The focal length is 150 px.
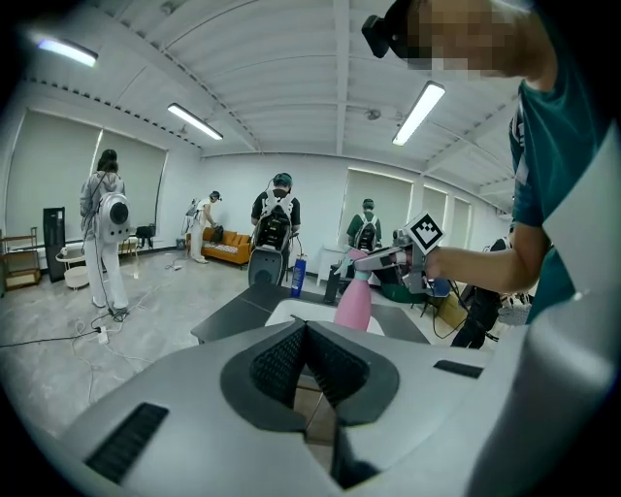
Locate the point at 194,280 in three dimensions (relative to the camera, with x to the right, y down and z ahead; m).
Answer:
(-1.992, 0.557, 2.119)

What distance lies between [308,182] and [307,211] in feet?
2.246

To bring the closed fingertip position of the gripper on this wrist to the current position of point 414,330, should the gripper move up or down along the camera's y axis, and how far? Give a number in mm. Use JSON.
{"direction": "down", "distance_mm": 314}

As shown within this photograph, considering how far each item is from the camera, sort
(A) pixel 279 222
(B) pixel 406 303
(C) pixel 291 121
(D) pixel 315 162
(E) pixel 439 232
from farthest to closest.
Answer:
(D) pixel 315 162 → (B) pixel 406 303 → (C) pixel 291 121 → (A) pixel 279 222 → (E) pixel 439 232

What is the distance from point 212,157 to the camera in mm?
3424

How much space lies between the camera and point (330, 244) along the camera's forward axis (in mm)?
3302

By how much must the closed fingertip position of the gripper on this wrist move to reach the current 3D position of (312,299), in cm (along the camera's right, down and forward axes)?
(0.6, 20.8, 60.6)

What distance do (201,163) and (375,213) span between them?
16.849 ft

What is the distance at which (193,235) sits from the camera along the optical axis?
2.742 meters

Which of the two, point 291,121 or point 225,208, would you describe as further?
point 225,208

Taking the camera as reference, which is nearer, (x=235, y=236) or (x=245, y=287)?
(x=245, y=287)

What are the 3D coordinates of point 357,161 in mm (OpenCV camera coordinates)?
(1093, -1989, 3005)

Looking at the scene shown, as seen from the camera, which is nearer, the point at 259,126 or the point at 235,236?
the point at 259,126

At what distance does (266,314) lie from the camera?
1.730 ft

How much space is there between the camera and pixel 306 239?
334.9 centimetres

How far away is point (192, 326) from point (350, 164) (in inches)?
155.94

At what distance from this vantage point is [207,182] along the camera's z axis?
351.4 cm

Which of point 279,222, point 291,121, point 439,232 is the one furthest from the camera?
point 291,121

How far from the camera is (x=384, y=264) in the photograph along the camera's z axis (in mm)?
271

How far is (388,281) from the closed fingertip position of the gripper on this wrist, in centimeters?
27.6

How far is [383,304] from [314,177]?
3.060 meters

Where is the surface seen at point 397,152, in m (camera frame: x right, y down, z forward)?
(1.830, -1.997, 2.492)

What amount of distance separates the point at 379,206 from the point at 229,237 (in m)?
3.696

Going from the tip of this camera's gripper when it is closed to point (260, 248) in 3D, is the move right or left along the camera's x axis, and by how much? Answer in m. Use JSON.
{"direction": "left", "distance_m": 0.493}

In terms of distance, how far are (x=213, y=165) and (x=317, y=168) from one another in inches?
118.04

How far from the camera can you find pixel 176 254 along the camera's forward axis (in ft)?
9.618

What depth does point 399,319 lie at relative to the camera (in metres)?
0.608
